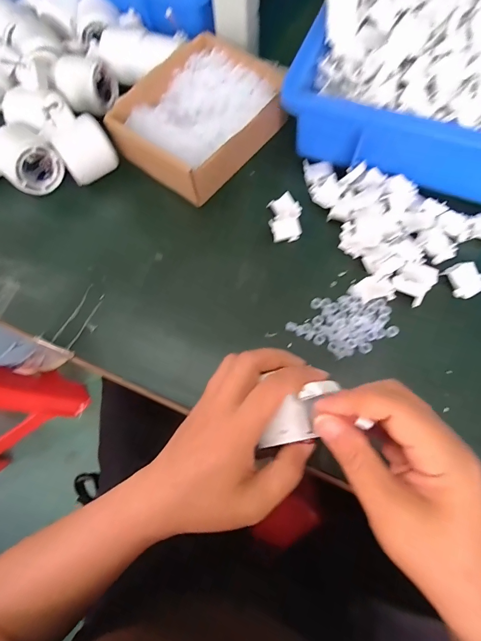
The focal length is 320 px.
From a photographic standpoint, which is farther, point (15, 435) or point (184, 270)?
point (15, 435)

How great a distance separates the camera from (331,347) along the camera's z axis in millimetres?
300

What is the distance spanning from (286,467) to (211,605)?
0.213 metres

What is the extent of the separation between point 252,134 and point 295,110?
50mm

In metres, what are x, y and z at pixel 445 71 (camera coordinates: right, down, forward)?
(0.189, -0.230, 0.299)

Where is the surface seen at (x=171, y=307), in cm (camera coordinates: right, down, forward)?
(-8.6, -1.7, 40.6)

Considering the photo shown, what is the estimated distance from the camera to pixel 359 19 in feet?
1.007

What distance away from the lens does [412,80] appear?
0.298 metres

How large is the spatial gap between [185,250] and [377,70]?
26.4 cm

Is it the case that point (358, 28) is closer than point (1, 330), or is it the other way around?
point (358, 28)

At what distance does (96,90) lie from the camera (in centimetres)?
38.3

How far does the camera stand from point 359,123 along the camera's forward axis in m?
0.327

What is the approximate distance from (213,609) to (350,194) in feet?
1.442

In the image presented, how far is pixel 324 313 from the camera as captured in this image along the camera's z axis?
0.310 metres

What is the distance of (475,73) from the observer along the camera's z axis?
30.2 cm

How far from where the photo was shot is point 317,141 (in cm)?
34.7

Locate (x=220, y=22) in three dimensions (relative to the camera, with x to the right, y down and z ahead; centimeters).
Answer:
(-2.3, -33.7, 36.4)

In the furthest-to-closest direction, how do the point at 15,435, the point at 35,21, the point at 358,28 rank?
the point at 15,435, the point at 35,21, the point at 358,28

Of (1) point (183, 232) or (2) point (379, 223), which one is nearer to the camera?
(2) point (379, 223)

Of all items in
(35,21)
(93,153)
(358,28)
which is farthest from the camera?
(35,21)

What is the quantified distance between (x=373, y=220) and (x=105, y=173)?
0.305 metres

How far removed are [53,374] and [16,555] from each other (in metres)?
0.790

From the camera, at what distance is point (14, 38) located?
16.37 inches
